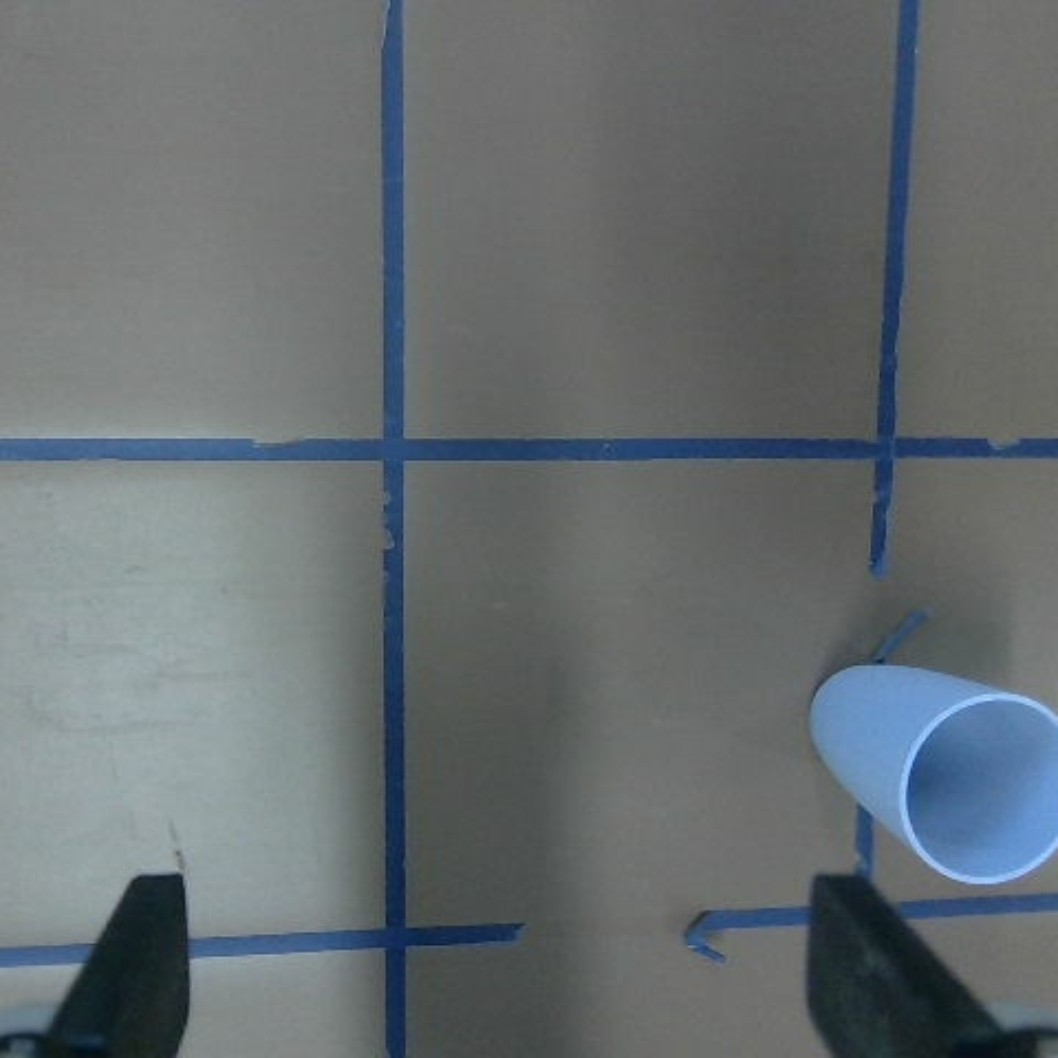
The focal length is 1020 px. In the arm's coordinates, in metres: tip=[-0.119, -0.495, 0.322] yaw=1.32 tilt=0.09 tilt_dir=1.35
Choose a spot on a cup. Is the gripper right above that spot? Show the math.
Cup: pixel (966, 770)
Going straight down, the gripper lands at: (380, 586)
Error right in the picture ≈ 0.262 m
Error up in the picture ≈ -0.084 m
Picture right, in the arm's axes = (cos(yaw), sin(yaw)) = (cos(1.32), sin(1.32)) = (0.248, 0.969)
Picture up, in the arm's axes = (-sin(yaw), cos(yaw)) = (-0.969, 0.248)
Move = error right × picture right + error up × picture up = 0.262 × (0.248, 0.969) + (-0.084) × (-0.969, 0.248) = (0.146, 0.233) m
Goal = tip + move = (-0.119, -0.495) + (0.146, 0.233) = (0.027, -0.262) m
Length of the move = √(0.146² + 0.233²) = 0.275 m
Lined up (within 0.02 m)? 0.275 ≥ 0.02, so no
